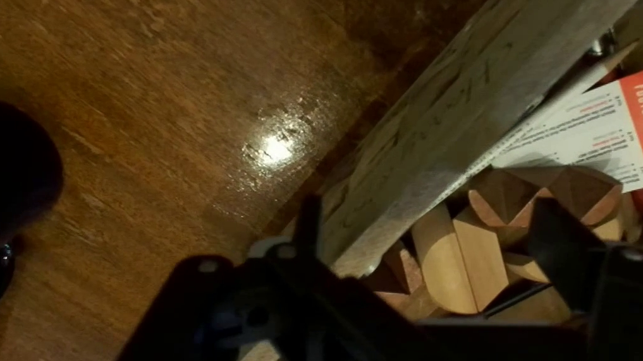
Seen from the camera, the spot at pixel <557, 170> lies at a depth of 241 mm.
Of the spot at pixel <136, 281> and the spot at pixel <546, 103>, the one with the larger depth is the spot at pixel <136, 281>.
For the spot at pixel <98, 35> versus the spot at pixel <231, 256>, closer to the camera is the spot at pixel <98, 35>.
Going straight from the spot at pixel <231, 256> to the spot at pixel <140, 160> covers 82 mm.
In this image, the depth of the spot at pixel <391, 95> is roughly 255 mm.
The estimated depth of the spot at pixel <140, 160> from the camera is 282 mm.
